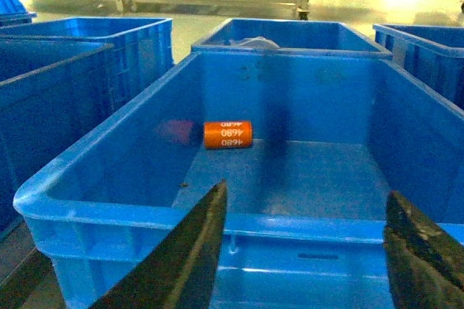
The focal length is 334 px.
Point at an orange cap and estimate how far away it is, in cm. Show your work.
Position in the image: (228, 134)
Endpoints: (203, 136), (251, 134)
Size in the image = sqrt((251 - 203)^2 + (136 - 134)^2) = 48 px
Actual size ≈ 8.0 cm
Depth = focal length * actual size / size in the image = 334 * 8.0 / 48 = 55.7 cm
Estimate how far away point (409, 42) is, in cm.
72.6
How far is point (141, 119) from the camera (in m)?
0.308
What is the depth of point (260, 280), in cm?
17.0
